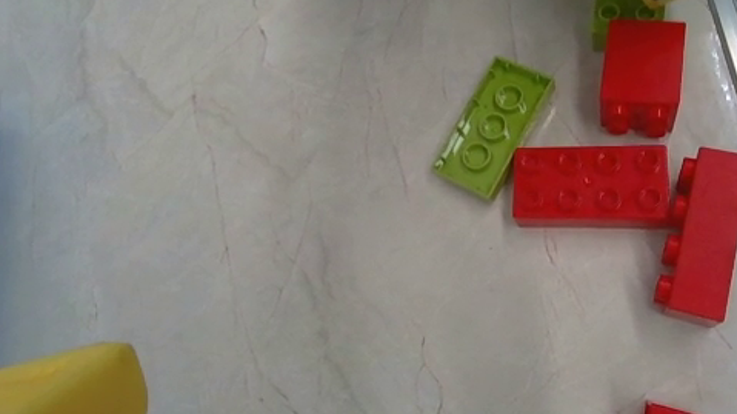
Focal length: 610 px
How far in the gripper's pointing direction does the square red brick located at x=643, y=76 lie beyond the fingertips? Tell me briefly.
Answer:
Something like 170 millimeters.
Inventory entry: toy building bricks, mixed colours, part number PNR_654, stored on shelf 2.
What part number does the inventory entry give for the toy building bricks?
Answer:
The part number given is PNR_654.
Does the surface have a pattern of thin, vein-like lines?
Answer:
Yes, thin vein-like lines run across the surface.
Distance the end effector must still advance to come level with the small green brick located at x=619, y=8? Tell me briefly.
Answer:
The small green brick located at x=619, y=8: 210 millimeters.
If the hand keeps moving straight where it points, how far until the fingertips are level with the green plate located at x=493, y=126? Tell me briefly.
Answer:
191 millimeters along the approach axis.
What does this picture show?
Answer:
Several red and green toy building bricks lie on a pale, marble-patterned surface, with a yellow object poking in at the lower left.
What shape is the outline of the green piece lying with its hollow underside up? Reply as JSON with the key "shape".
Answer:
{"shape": "rectangle"}
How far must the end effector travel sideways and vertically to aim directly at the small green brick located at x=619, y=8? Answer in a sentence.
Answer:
The move is 82 millimeters to the right and 8 millimeters up.
